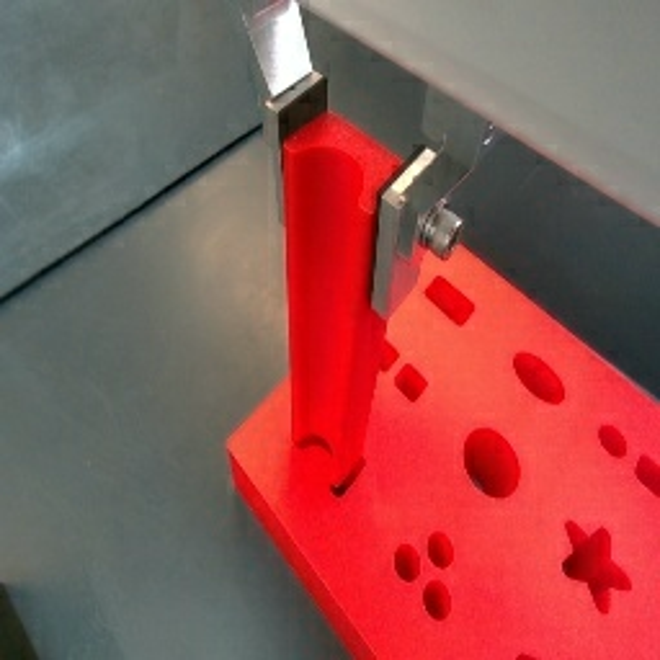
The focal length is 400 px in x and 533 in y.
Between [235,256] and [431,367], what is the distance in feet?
0.677

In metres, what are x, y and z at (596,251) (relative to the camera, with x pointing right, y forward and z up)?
(0.237, 0.344, 0.051)

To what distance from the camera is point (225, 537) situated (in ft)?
0.865

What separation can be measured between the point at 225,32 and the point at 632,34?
494 mm

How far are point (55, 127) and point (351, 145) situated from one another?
0.369 meters

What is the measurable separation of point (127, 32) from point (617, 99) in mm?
469

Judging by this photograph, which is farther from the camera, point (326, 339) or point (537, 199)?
point (537, 199)

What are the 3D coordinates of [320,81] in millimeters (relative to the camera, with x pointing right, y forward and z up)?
(-1, 130, 61)

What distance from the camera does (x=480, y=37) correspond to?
0.250 ft

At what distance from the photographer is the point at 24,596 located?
241 mm

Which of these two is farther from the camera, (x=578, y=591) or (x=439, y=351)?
(x=439, y=351)

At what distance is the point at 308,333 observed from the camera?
17.2cm

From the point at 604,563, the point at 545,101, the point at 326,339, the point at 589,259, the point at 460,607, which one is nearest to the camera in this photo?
the point at 545,101

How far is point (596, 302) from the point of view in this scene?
0.343 metres

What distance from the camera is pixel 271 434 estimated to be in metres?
0.248

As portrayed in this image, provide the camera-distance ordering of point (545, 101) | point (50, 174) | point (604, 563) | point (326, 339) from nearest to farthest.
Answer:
1. point (545, 101)
2. point (326, 339)
3. point (604, 563)
4. point (50, 174)

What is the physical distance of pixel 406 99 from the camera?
18.74 inches

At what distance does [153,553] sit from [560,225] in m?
0.382

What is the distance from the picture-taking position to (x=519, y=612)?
20.9cm

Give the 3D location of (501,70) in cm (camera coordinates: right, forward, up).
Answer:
(3.4, 7.6, 3.7)

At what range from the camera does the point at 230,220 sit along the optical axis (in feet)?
1.351

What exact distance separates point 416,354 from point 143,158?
1.044 feet

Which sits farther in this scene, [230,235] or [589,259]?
[230,235]
